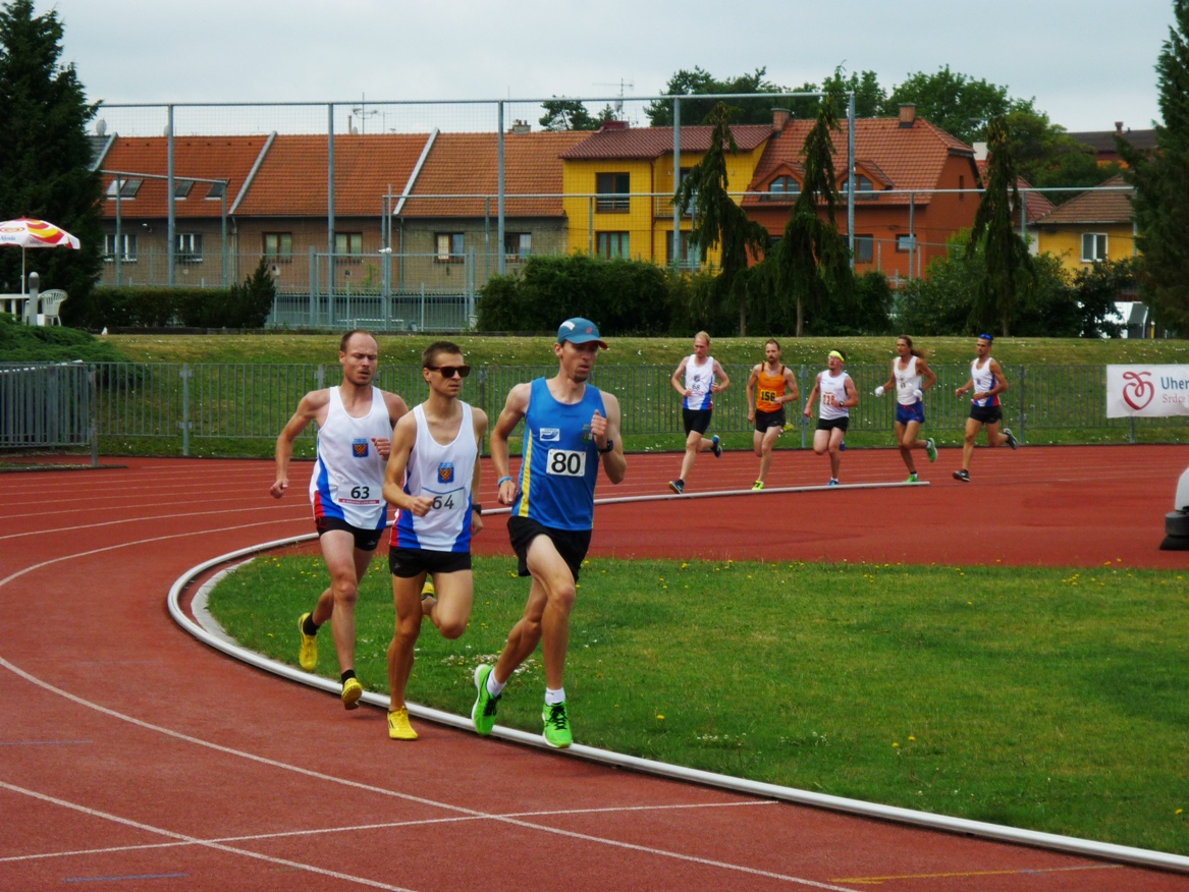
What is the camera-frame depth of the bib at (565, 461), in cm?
1820.0
